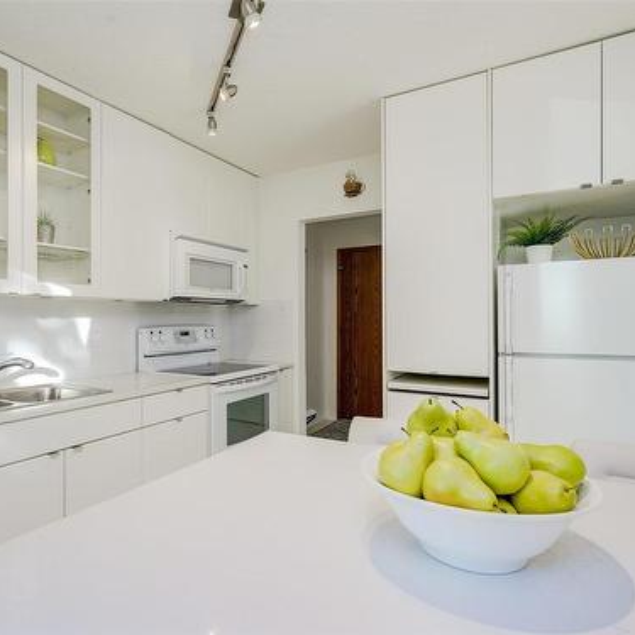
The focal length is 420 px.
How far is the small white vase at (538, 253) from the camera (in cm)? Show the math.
Endpoints: (525, 255), (553, 251)
True size ≈ 13.9 cm
Size in the image = sqrt((553 - 525)^2 + (255 - 251)^2) = 28 px
Distance = focal length * true size / size in the image = 420 * 13.9 / 28 = 208.5 cm
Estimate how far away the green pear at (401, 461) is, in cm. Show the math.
Endpoints: (416, 433), (416, 497)
True size ≈ 9.0 cm
Size in the image = 497 - 433 = 64 px
Distance = focal length * true size / size in the image = 420 * 9.0 / 64 = 59.1 cm
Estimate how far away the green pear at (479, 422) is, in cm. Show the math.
Endpoints: (454, 415), (508, 434)
True size ≈ 9.9 cm
Size in the image = sqrt((508 - 454)^2 + (434 - 415)^2) = 57 px
Distance = focal length * true size / size in the image = 420 * 9.9 / 57 = 72.9 cm
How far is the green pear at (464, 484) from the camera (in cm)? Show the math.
Endpoints: (422, 483), (496, 497)
True size ≈ 9.7 cm
Size in the image = sqrt((496 - 422)^2 + (497 - 483)^2) = 75 px
Distance = focal length * true size / size in the image = 420 * 9.7 / 75 = 54.3 cm
